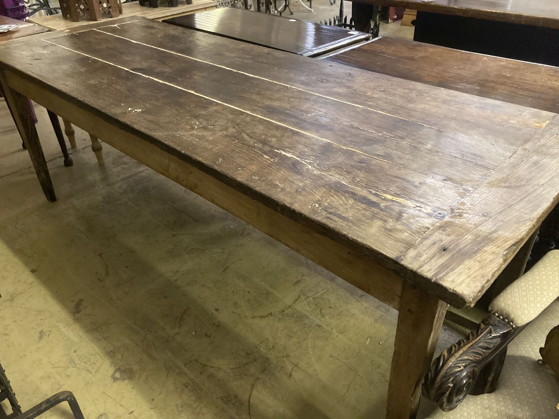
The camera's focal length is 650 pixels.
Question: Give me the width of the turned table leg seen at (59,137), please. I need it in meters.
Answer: 0.043 meters

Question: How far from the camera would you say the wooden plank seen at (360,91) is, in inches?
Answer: 93.3 inches

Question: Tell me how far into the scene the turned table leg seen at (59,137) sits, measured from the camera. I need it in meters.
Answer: 3.616 meters

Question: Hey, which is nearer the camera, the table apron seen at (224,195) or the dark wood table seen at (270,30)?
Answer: The table apron

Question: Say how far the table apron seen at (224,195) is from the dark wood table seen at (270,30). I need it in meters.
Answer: 1.576 meters

